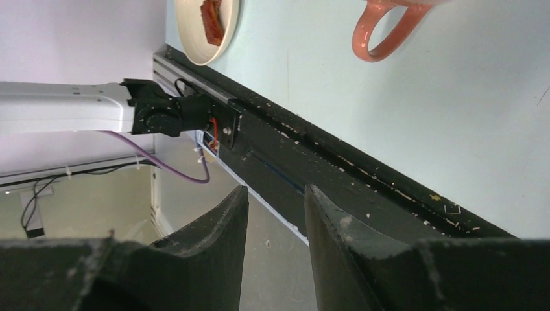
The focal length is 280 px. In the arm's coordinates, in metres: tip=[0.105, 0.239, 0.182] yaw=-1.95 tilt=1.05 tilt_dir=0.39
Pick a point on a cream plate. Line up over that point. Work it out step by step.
Cream plate: at (203, 52)
Where the gripper would land: (419, 150)
Offset right in the picture ≈ -0.384 m
Offset up in the picture ≈ 0.128 m
Picture right, in the arm's axes = (cos(yaw), sin(yaw)) = (cos(-1.95), sin(-1.95)) = (-0.370, -0.929)
Picture up, in the arm's axes = (-sin(yaw), cos(yaw)) = (0.929, -0.370)
Move = offset right · picture right + offset up · picture up = -0.384 · (-0.370, -0.929) + 0.128 · (0.929, -0.370) = (0.261, 0.309) m
Goal = tip + move = (0.105, 0.239) + (0.261, 0.309) = (0.366, 0.548) m
Length of the move = √(0.261² + 0.309²) = 0.404 m
Lined up already (within 0.02 m)? 0.404 ≥ 0.02, so no
